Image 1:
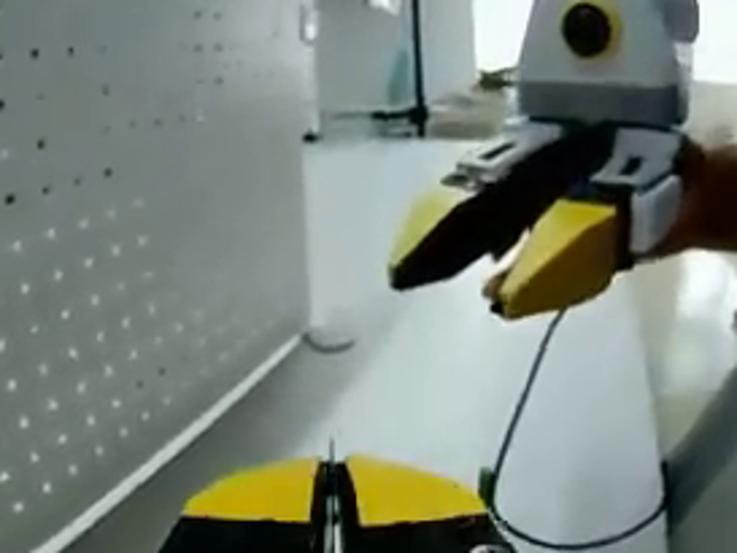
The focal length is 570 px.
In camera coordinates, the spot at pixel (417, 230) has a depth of 17.8 centimetres.
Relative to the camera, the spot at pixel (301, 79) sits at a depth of 54.5 centimetres.
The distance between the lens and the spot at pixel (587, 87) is 22.3 centimetres.
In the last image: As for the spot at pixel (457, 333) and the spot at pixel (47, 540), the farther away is the spot at pixel (457, 333).
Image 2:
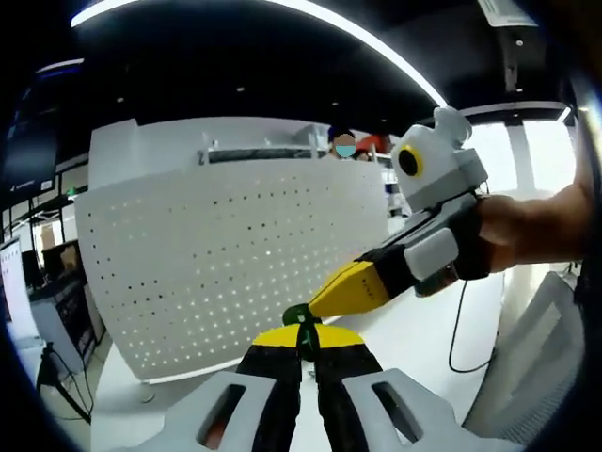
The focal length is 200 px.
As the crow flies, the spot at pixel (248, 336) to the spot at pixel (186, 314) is 12.7 centimetres.
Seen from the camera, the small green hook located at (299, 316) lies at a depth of 12.2 centimetres.
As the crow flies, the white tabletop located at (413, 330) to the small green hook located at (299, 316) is 35.1 centimetres.
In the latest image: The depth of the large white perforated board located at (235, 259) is 32.1 centimetres.
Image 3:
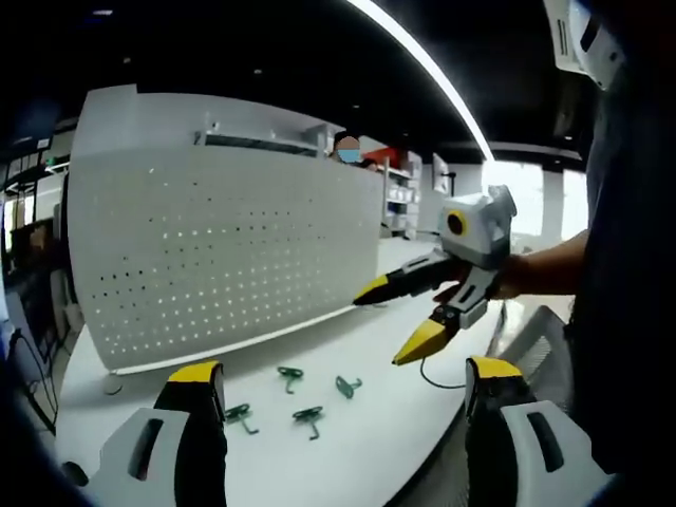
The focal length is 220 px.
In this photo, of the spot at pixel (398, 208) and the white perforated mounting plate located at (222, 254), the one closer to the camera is the white perforated mounting plate located at (222, 254).
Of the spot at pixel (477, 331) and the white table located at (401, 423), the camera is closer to the white table located at (401, 423).
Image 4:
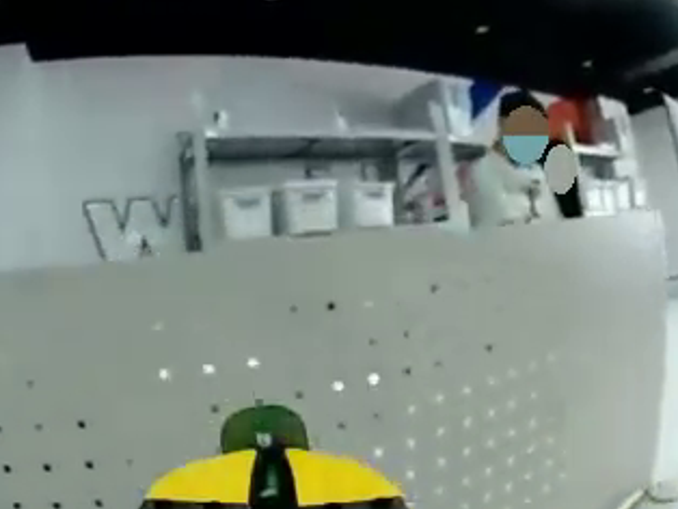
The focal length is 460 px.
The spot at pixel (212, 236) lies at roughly 213.7 centimetres from the camera.
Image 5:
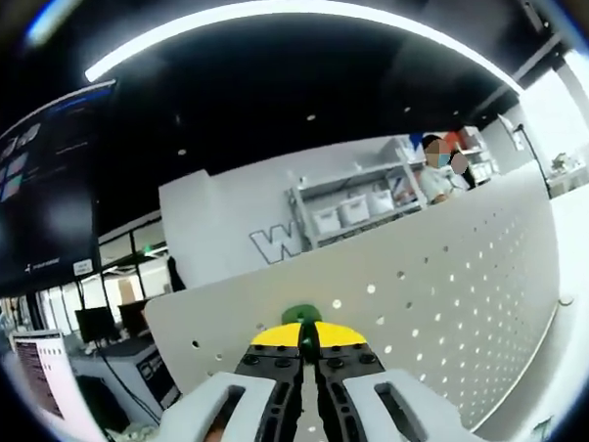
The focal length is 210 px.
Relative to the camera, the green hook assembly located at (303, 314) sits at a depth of 12.1 centimetres.
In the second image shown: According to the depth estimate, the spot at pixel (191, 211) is 27.7 centimetres from the camera.
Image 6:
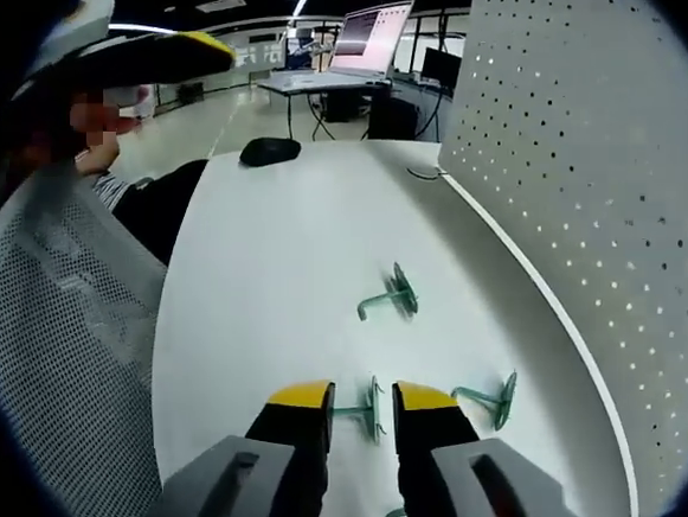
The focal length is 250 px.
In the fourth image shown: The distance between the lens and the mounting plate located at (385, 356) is 29.2 centimetres.
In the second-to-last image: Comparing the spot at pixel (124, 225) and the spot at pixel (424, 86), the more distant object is the spot at pixel (124, 225).
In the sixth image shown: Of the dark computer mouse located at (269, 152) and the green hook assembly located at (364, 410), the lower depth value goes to the green hook assembly.
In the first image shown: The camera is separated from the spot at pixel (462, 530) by 8.2 centimetres.
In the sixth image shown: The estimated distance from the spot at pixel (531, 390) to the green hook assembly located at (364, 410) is 13.6 centimetres.
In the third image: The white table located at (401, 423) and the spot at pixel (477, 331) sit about 34.9 centimetres from each other.
